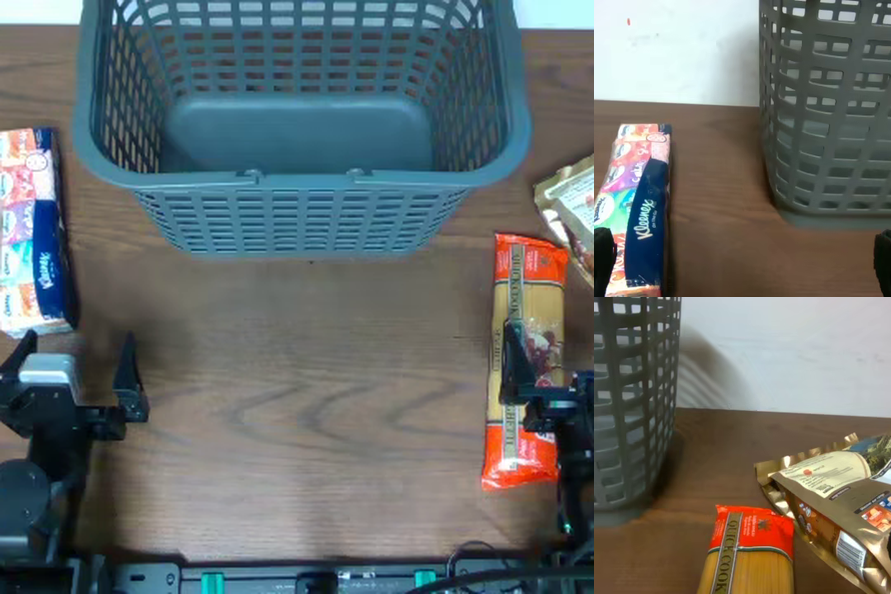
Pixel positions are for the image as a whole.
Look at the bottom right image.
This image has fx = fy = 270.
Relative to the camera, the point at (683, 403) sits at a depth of 24.7 in.
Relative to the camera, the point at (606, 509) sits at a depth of 11.3 in.
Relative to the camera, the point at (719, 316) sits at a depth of 20.8 in.
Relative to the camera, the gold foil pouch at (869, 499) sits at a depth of 10.4 in.
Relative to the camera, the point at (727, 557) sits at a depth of 10.0 in.
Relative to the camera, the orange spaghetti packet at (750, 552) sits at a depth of 10.0 in.
